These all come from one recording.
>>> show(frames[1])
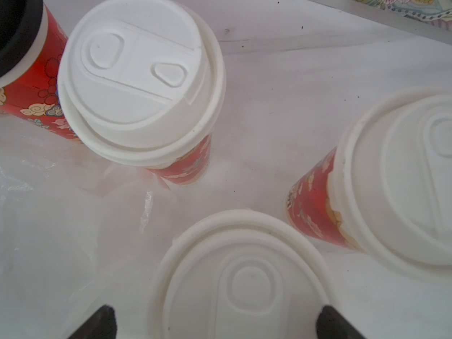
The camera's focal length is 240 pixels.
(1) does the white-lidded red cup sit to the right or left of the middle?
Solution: left
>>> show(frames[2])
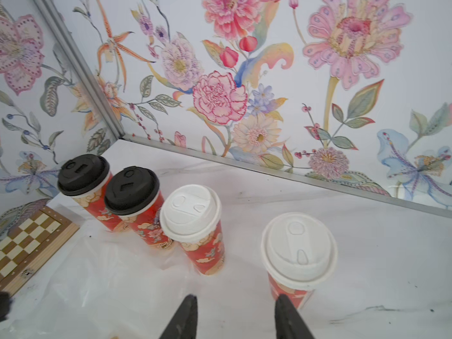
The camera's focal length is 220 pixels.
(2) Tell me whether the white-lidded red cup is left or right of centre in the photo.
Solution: right
